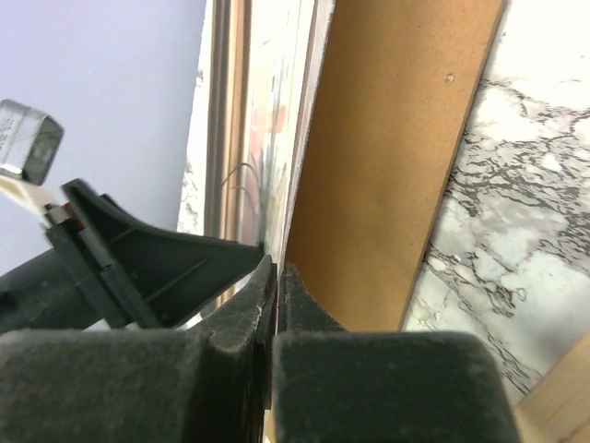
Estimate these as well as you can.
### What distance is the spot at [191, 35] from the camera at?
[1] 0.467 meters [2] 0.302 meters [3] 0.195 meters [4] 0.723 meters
1

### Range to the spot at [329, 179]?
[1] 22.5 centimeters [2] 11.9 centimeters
1

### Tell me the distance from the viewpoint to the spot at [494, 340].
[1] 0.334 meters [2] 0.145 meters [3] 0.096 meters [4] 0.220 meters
2

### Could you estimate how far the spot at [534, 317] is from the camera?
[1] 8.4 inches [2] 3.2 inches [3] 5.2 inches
3

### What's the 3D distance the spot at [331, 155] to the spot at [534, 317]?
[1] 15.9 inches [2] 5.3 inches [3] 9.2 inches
2

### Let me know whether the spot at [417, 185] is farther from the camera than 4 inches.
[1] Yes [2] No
1

